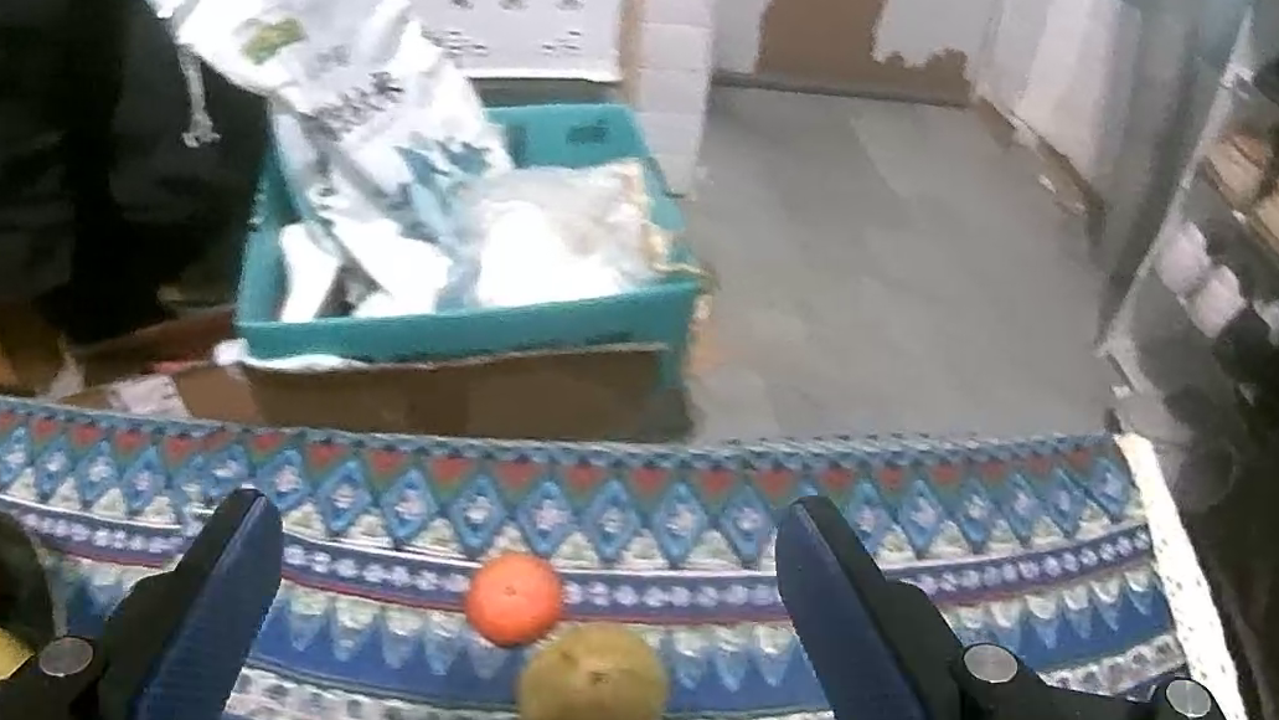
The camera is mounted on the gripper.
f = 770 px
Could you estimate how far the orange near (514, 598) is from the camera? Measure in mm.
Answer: Somewhere near 328 mm.
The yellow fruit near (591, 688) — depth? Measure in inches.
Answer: It's roughly 10.7 in from the lens.
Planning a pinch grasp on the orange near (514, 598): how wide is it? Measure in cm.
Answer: Somewhere near 4.4 cm.
